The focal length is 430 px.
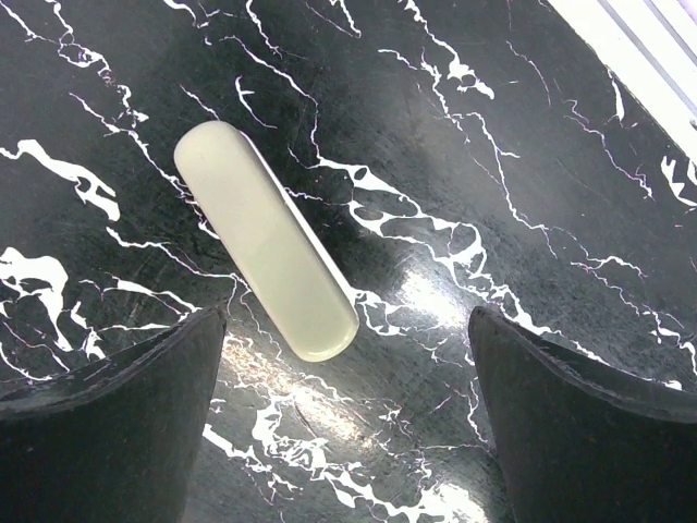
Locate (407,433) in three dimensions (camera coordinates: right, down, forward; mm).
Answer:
(32, 96, 245)

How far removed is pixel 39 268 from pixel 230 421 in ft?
0.402

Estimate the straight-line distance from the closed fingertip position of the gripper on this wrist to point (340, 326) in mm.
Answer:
16

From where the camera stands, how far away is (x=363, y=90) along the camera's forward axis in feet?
0.656

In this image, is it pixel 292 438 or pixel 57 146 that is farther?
pixel 292 438

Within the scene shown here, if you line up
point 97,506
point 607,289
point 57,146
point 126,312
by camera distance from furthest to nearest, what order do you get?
point 607,289 > point 126,312 > point 57,146 > point 97,506

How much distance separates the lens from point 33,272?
0.206 m

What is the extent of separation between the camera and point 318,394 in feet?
0.768

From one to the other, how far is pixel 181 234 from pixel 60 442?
0.153m

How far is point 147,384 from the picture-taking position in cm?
9.3

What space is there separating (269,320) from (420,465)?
0.412 feet

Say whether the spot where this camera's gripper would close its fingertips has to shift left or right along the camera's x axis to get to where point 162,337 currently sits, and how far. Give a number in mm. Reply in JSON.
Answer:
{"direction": "left", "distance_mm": 49}

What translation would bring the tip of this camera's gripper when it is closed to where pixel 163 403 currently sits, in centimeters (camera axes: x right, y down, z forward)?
(-4.3, 1.3, -4.8)

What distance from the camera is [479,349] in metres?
0.139

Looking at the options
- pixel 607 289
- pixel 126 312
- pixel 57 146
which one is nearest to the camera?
pixel 57 146

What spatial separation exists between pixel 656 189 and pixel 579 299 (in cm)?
7.0

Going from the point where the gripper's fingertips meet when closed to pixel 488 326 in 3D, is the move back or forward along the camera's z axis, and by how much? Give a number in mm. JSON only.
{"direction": "back", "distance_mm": 19}

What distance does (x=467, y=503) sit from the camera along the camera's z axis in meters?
0.260

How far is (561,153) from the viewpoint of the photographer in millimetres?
215

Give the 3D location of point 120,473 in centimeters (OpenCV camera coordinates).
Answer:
(-4.5, 4.0, 8.2)

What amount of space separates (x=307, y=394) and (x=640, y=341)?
194mm

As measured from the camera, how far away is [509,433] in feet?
0.372

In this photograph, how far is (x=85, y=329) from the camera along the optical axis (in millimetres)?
214

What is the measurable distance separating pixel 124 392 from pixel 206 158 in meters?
0.105

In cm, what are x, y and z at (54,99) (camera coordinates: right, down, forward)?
(-13.4, -7.5, 18.9)

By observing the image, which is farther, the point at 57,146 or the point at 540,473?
the point at 57,146

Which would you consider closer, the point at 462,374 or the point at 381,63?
the point at 381,63
